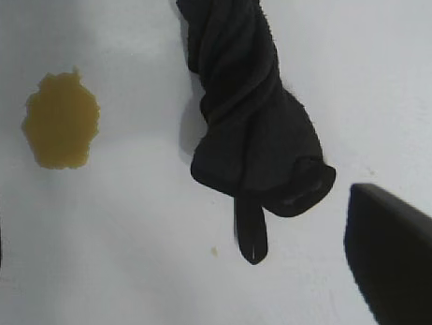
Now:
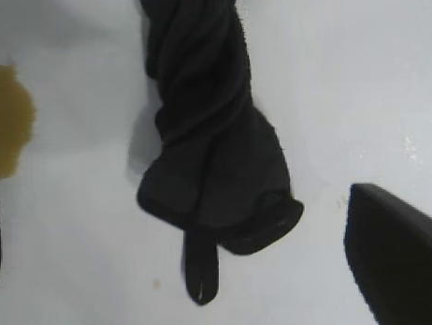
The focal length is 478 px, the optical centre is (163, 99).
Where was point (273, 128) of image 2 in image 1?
[302, 106]
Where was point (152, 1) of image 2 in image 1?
[189, 7]
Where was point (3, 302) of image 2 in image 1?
[85, 273]
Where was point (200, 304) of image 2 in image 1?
[253, 263]
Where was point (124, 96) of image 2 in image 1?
[172, 90]
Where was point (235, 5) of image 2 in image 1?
[259, 4]
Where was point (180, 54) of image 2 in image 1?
[216, 49]
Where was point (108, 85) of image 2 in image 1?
[157, 82]
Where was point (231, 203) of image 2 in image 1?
[270, 170]
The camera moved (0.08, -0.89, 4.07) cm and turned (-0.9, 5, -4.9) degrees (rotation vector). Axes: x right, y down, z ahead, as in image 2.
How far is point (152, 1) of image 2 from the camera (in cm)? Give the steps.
Same point in image 1: (189, 7)
Lens distortion: small
With the camera's turn undone = (189, 7) rotated by (0.9, -5, 4.9) degrees = (155, 0)
Shift in x = 155 - 152 = 3 px, too small to triangulate
Depth ≈ 21.7 cm
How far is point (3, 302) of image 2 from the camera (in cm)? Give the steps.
Same point in image 1: (85, 273)
Lens distortion: small
With the camera's turn undone = (85, 273) rotated by (0.9, -5, 4.9) degrees = (27, 259)
Shift in y = 259 - 302 = -43 px
Pixels from centre = 259 - 99 = 160 px
Depth = (focal length * move down - pixels from centre * move ahead) / shift = (478 * (-0.89) - 160 * 4.07) / (-43) = (-425.42 - 651.2) / (-43) = -1076.62 / (-43) = 25.0 cm
